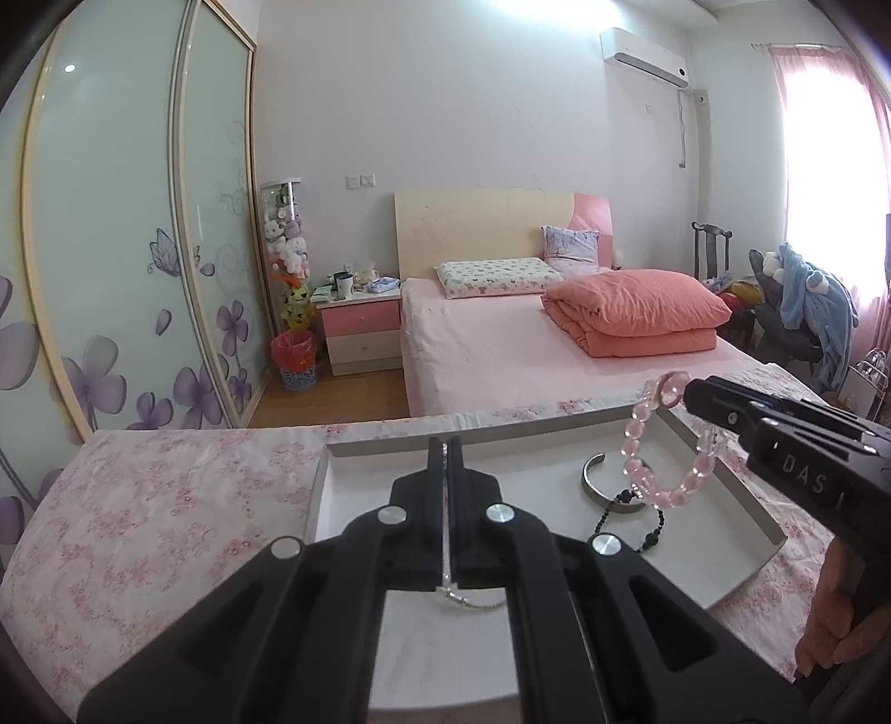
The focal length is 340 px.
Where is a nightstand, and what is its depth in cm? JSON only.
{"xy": [360, 325], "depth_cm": 185.0}
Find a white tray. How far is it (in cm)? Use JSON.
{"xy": [440, 652], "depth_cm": 14.3}
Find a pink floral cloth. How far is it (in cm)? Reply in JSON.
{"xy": [211, 516], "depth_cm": 22.4}
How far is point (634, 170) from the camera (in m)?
2.007
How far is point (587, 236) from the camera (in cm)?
202.0
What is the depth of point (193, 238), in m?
1.092
